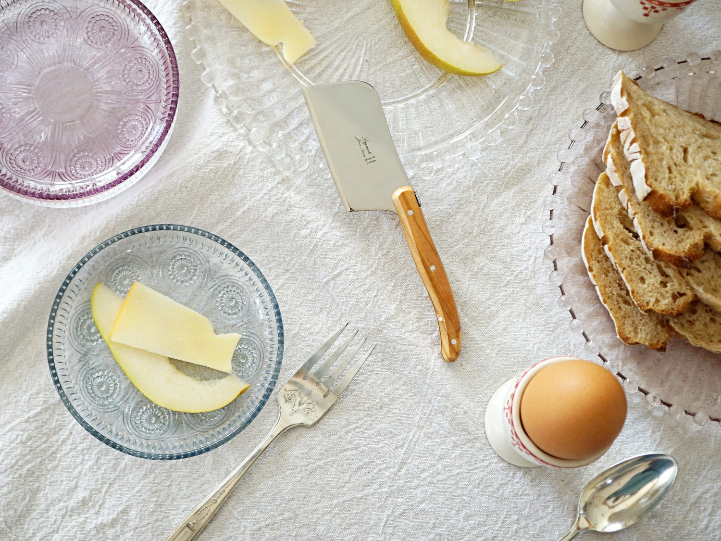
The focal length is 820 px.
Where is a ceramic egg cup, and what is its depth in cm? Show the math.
Position in the image: (513, 426)
Opposite edges: (505, 383), (537, 467)
Apparent size = √((537 - 505)² + (467 - 383)²) = 90 px
Physical size ≈ 4.4 cm
Distance from the camera = focal length · physical size / apparent size = 820 · 4.4 / 90 = 40.1 cm
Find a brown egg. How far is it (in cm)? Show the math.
Position in the image: (573, 409)
Opposite edges: (520, 416), (625, 402)
Apparent size = √((625 - 520)² + (416 - 402)²) = 106 px
Physical size ≈ 4.7 cm
Distance from the camera = focal length · physical size / apparent size = 820 · 4.7 / 106 = 36.4 cm
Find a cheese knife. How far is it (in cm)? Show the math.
Position in the image: (379, 184)
Opposite edges: (327, 85), (458, 351)
Apparent size = √((458 - 327)² + (351 - 85)²) = 297 px
Physical size ≈ 15.7 cm
Distance from the camera = focal length · physical size / apparent size = 820 · 15.7 / 297 = 43.3 cm
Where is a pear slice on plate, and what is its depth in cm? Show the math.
Position in the image: (161, 366)
Opposite edges: (90, 306), (217, 408)
Apparent size = √((217 - 90)² + (408 - 306)²) = 163 px
Physical size ≈ 8.1 cm
Distance from the camera = focal length · physical size / apparent size = 820 · 8.1 / 163 = 40.7 cm
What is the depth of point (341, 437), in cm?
43.4
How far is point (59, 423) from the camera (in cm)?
42.5
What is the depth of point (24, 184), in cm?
42.6
